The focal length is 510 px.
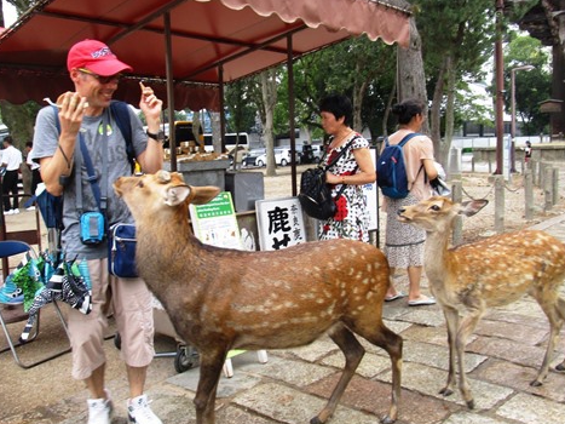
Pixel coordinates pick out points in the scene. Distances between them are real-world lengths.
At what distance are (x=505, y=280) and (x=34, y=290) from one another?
329 cm

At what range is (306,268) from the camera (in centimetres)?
270

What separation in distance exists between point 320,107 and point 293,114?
1254mm

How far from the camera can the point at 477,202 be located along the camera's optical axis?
3.53 metres

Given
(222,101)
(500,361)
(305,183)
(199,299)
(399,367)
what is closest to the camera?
(199,299)

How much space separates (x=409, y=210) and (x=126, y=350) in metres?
1.90

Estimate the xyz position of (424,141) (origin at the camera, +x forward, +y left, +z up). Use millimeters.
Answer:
(4615, -1266, 639)

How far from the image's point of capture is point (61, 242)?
2752mm

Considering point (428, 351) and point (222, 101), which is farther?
point (222, 101)

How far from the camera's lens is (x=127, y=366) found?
2827 mm

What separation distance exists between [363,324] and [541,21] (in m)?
21.4

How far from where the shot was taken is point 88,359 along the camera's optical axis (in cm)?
269

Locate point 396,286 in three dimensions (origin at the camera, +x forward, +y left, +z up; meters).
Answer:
(5.69, -1.24, -0.81)

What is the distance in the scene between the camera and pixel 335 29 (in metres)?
4.01

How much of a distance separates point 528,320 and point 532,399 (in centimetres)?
150

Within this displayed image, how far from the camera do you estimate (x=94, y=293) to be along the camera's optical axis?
269 cm

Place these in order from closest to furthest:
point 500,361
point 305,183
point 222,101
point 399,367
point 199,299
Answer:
point 199,299, point 399,367, point 500,361, point 305,183, point 222,101

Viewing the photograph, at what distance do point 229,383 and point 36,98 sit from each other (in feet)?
13.3

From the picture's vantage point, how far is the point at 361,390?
3.33 metres

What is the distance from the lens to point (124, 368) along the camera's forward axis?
3.82 metres

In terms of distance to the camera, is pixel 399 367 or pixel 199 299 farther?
pixel 399 367

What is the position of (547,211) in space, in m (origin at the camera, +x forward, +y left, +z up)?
(10.80, -5.44, 0.03)

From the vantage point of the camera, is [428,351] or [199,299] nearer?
[199,299]
